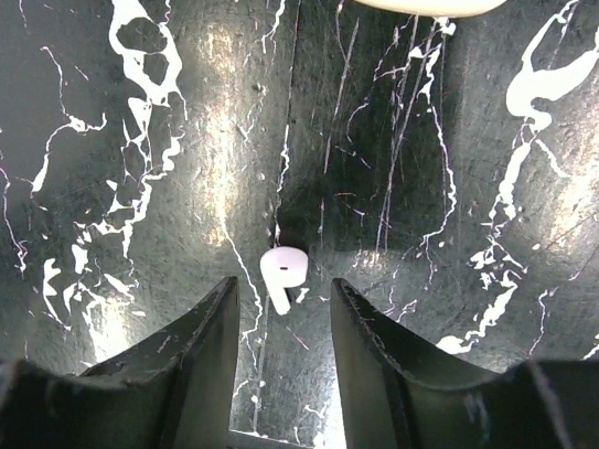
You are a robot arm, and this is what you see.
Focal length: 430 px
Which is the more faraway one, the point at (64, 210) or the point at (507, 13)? the point at (64, 210)
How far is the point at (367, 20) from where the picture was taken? approx. 0.131 metres
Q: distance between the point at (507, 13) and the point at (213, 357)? approx. 0.123 metres
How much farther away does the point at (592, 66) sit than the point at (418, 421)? approx. 0.075 metres
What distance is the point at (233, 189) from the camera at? approx. 0.161 metres
